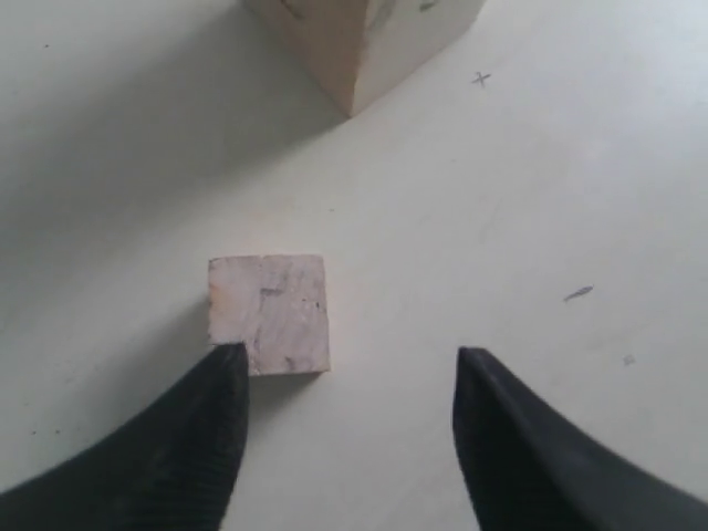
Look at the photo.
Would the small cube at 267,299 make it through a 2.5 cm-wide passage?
No
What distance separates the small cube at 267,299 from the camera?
0.179 m
